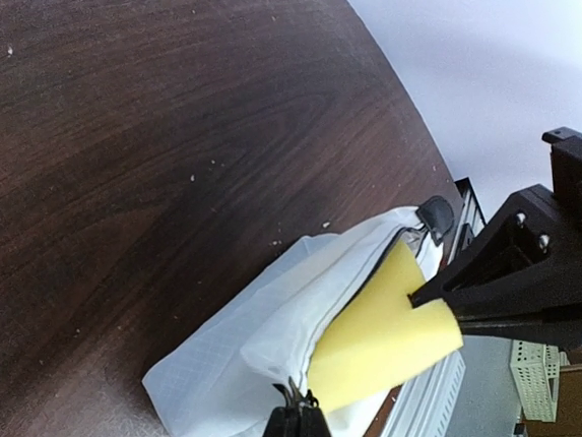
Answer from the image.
[request] To pass between the white zip pouch at <210, 390> and the yellow sponge block at <382, 341> without going around either, which side of the white zip pouch at <210, 390> should the fingers skim past, left or right?
[reply] right
[request] Suppose the picture is mirrored left-to-right. Is the white zip pouch at <210, 390> then to the right or left of the yellow sponge block at <382, 341>?
[reply] right
